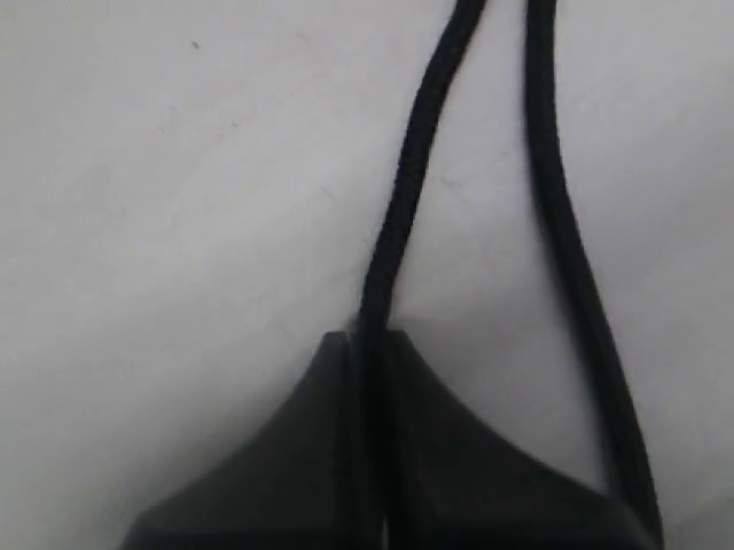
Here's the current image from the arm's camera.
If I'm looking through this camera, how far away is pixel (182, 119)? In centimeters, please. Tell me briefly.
The range from the camera to pixel (182, 119) is 14.1 centimeters.
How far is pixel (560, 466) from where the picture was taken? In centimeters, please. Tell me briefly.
Looking through the camera, pixel (560, 466) is about 12.5 centimeters away.
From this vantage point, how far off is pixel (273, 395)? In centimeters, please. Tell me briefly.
The distance from the camera to pixel (273, 395) is 13.3 centimeters.
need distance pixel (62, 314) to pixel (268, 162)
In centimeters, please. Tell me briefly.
The distance from pixel (62, 314) to pixel (268, 162) is 6.3 centimeters.
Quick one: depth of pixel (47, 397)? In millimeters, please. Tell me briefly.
Measured from the camera, pixel (47, 397) is 139 millimeters away.
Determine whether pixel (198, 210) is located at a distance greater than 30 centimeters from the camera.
No.
